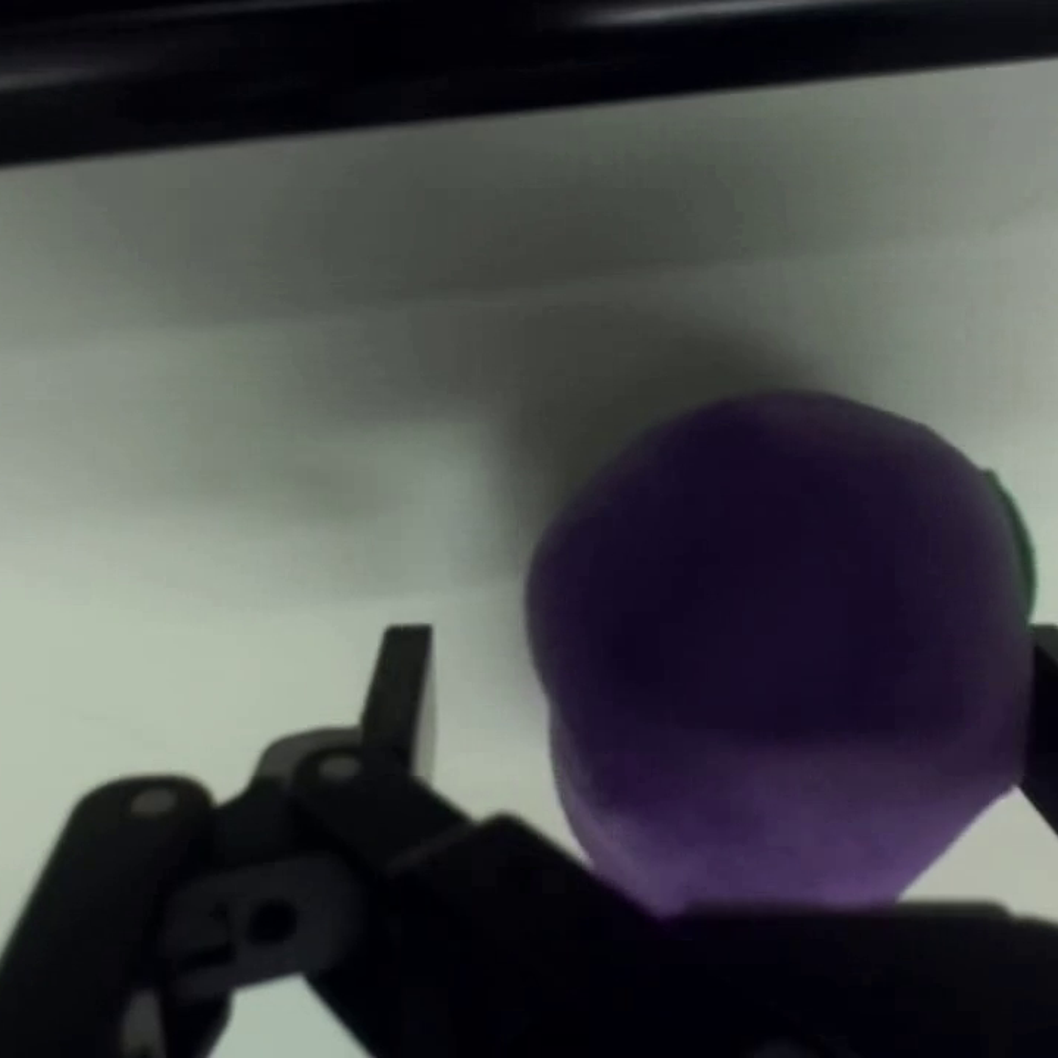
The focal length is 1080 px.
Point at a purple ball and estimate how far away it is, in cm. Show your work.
Pixel: (779, 622)
Edge pixels: (536, 659), (1029, 640)
Apparent size = sqrt((1029 - 536)^2 + (659 - 640)^2) = 493 px
Actual size ≈ 5.9 cm
Depth = focal length * actual size / apparent size = 1080 * 5.9 / 493 = 12.9 cm
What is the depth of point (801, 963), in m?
0.09
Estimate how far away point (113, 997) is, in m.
0.09
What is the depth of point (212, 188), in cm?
14.7
